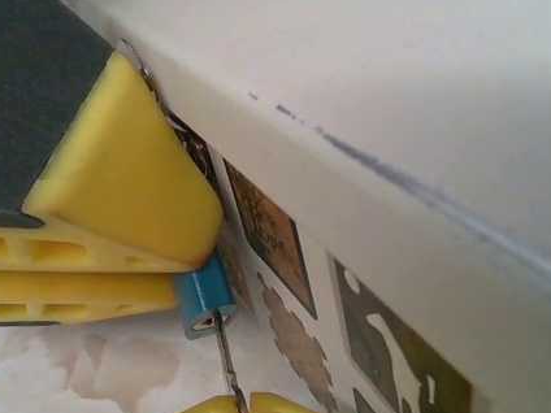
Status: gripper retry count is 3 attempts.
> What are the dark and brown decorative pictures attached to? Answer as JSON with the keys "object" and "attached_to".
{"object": "decorative pictures", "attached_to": "side of the pale cream surface"}
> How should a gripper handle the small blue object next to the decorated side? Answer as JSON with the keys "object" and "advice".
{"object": "small blue object", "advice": "Grip it gently by its sides and avoid bending the thin metal piece at its end"}
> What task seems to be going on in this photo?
A gripper seems to be handling a small blue object with a thin metal piece at its end.
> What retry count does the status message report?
The status message reports a retry count of 3 attempts.
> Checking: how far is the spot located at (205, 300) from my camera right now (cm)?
About 10.5 cm from the camera.
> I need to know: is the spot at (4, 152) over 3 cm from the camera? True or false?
true
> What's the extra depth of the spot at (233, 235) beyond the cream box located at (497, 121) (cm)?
Estimated 7.1 cm.
